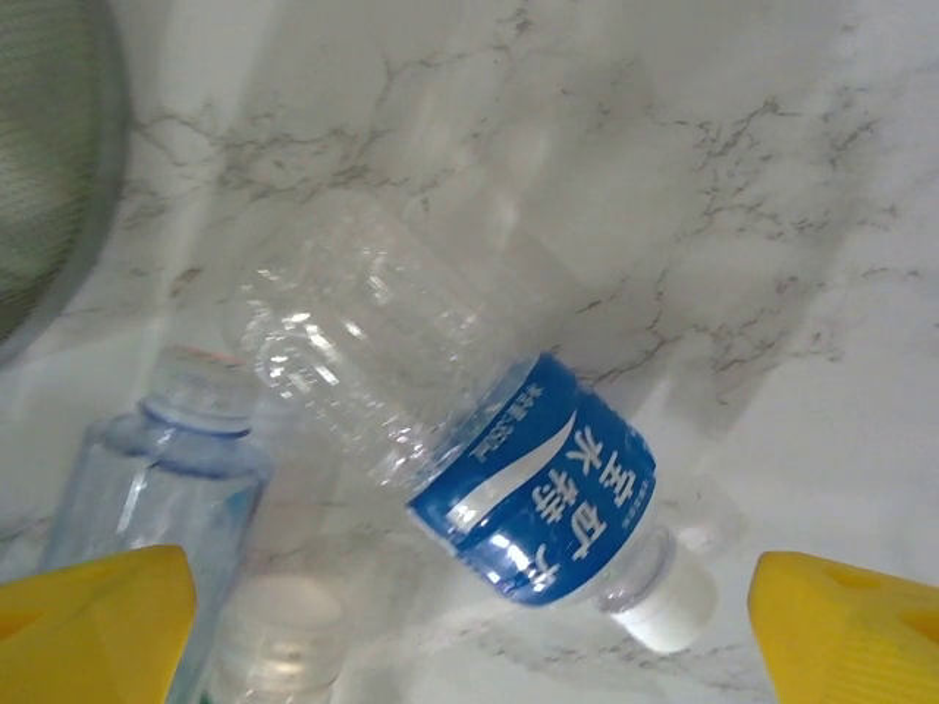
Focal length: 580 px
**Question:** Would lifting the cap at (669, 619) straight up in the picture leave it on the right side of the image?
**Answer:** Yes

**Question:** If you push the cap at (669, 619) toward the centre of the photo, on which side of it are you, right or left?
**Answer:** Right

